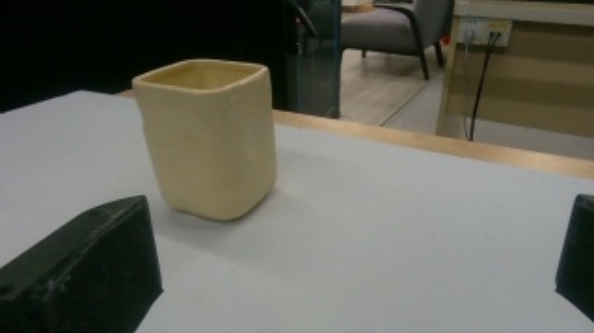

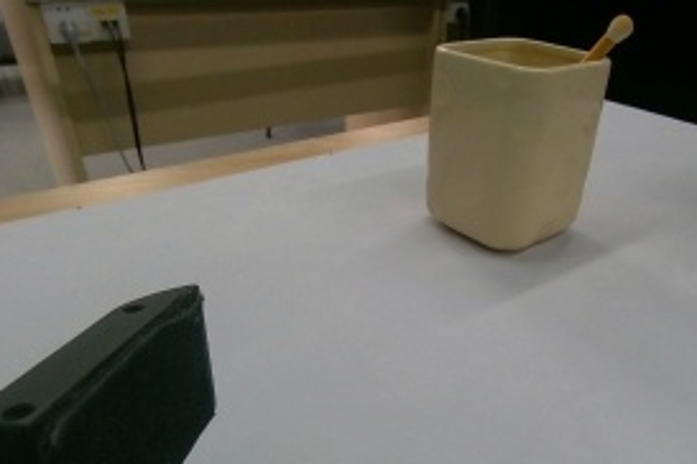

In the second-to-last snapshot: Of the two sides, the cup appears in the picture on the left.
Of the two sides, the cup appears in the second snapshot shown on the right.
